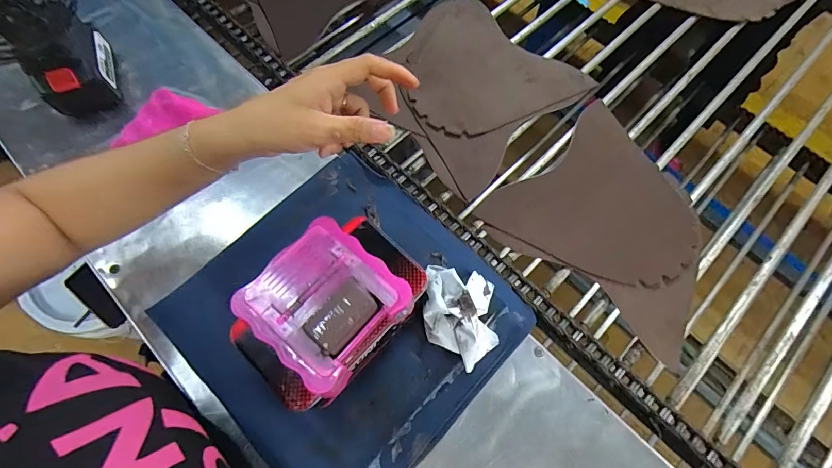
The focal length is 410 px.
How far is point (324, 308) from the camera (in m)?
0.317
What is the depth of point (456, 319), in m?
0.400
